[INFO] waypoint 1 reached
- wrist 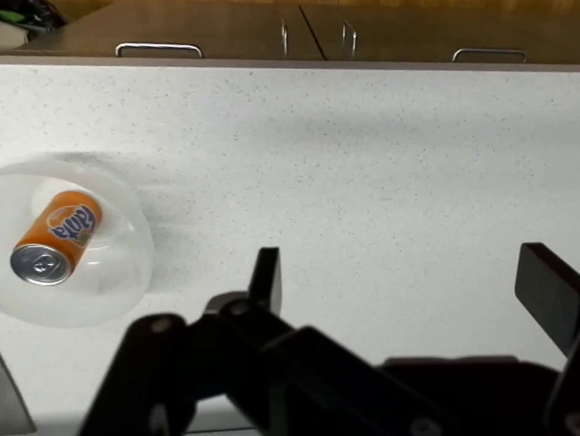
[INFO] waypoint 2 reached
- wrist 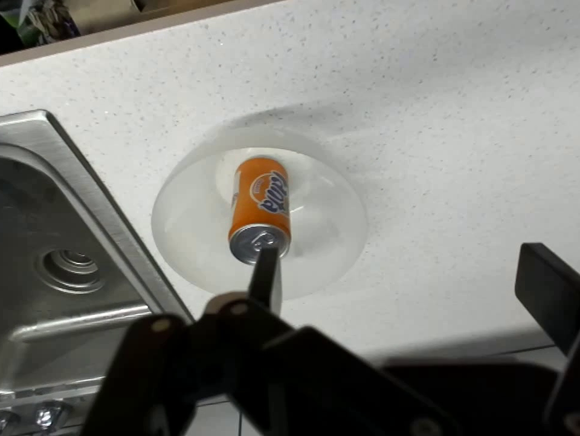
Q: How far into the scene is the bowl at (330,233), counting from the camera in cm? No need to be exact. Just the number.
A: 49
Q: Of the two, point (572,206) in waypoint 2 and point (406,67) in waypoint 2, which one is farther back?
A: point (572,206) in waypoint 2
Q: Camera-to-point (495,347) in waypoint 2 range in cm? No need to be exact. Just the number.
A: 72
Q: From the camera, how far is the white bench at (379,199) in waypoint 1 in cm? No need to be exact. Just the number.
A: 55
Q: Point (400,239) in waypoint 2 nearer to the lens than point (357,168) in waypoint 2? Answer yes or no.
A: no
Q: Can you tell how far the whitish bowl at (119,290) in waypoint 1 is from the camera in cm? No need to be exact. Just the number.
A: 54
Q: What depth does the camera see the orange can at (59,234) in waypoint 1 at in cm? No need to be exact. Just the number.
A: 45
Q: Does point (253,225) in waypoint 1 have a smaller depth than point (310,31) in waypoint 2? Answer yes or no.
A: no
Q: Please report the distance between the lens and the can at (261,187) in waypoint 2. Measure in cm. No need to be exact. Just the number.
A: 42
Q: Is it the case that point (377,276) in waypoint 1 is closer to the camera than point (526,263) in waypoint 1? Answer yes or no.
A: no
